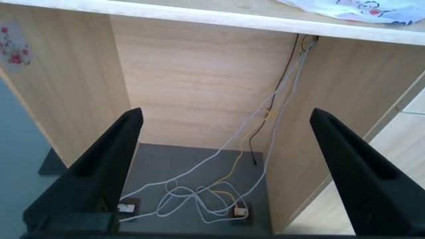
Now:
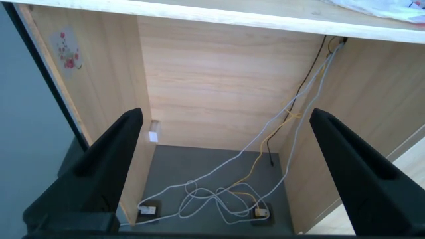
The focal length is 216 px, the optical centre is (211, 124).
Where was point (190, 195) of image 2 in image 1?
[169, 193]
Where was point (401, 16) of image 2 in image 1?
[337, 12]
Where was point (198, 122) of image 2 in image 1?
[179, 120]
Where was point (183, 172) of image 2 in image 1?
[164, 171]
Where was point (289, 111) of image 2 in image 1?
[266, 110]
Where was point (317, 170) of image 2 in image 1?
[292, 169]
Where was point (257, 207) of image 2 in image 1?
[235, 206]
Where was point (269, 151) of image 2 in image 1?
[251, 150]
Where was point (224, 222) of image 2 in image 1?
[202, 221]
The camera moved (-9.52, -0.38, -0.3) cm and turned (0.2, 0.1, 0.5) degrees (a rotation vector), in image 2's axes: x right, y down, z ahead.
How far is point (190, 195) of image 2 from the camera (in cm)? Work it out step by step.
Match in image 1: (169, 193)
Lens distortion: small
Corrected for the turn = (169, 193) rotated by (-0.2, -0.1, -0.5) degrees = (169, 194)
Disparity in x = 169 - 190 = -21 px
Pixels from centre = 169 - 211 = -42 px
Depth = (focal length × move right - pixels from centre × move ahead) / disparity = (216 × (-9.52) - (-42) × (-0.3)) / (-21) = (-2056.32 - 12.6) / (-21) = -2068.92 / (-21) = 98.5 cm
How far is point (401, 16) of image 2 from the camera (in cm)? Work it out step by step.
Match in image 1: (337, 12)
Lens distortion: too large to triangulate
Estimated depth ≈ 29.6 cm
